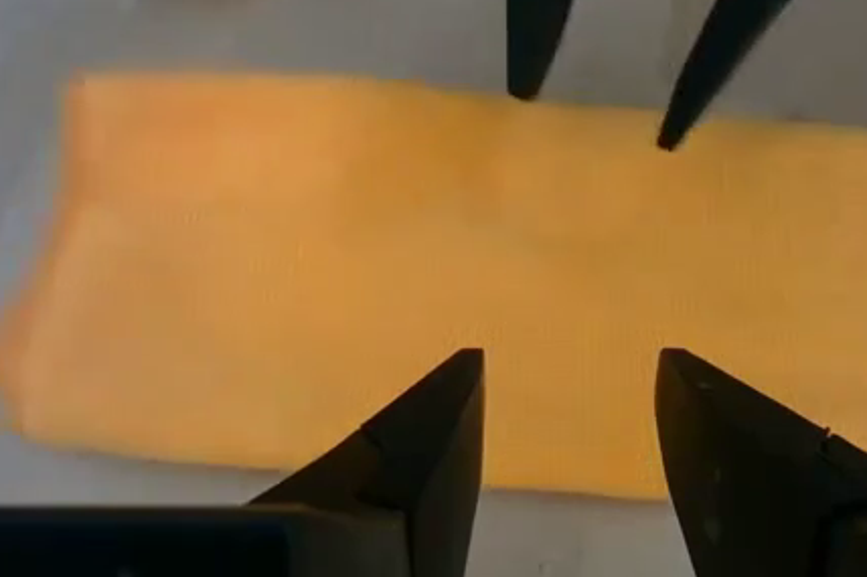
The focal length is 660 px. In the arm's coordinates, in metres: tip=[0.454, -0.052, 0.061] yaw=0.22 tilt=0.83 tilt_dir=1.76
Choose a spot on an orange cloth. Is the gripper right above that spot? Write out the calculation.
Orange cloth: pixel (325, 227)
Where the gripper would land: (547, 456)
Offset right in the picture ~ -0.059 m
Offset up in the picture ~ 0.059 m
Picture right, in the arm's axes = (cos(yaw), sin(yaw)) = (cos(0.22), sin(0.22)) = (0.976, 0.218)
Picture up, in the arm's axes = (-sin(yaw), cos(yaw)) = (-0.218, 0.976)
Move = offset right * picture right + offset up * picture up = -0.059 * (0.976, 0.218) + 0.059 * (-0.218, 0.976) = (-0.070, 0.045) m
New position = tip + move = (0.454, -0.052) + (-0.070, 0.045) = (0.384, -0.007) m
Distance to move = sqrt((-0.070)**2 + 0.045**2) = 0.083 m
Lined up (within 0.02 m)? 0.083 >= 0.02, so no
